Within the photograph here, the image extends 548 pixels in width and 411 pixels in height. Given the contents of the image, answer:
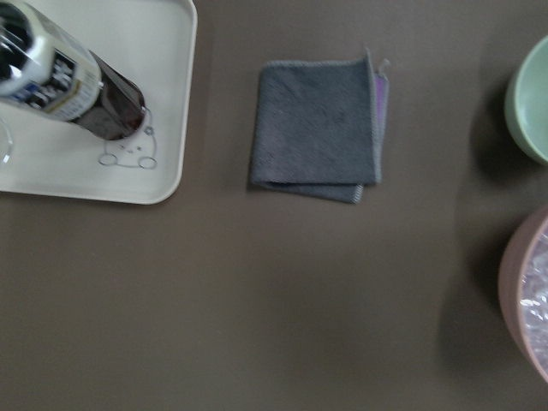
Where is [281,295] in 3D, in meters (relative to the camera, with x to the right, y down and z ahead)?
(0.006, 0.092, 0.398)

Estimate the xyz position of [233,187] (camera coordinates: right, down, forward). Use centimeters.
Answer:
(-4.2, -1.6, 40.1)

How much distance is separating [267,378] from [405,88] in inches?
12.64

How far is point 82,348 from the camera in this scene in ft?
1.329

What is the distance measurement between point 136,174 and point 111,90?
99 mm

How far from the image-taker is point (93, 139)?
1.327ft

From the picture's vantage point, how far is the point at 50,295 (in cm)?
40.7

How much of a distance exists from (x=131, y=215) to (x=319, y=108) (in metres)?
0.218

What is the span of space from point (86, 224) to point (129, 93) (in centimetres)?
14.3

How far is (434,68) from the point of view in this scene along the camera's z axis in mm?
394

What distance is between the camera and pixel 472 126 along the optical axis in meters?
0.393

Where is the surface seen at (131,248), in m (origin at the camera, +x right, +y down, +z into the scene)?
(-0.146, 0.045, 0.404)

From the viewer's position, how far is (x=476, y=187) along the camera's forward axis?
1.287 feet

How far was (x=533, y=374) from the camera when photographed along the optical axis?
0.390m

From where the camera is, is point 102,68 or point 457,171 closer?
point 102,68

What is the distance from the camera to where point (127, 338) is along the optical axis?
1.324 feet

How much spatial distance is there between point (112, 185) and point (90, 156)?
0.038 m

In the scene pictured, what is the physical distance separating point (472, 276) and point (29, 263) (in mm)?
449

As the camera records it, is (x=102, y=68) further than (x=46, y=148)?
No

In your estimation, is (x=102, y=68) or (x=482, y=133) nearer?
(x=102, y=68)

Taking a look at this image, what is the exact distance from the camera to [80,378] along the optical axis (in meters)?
0.405
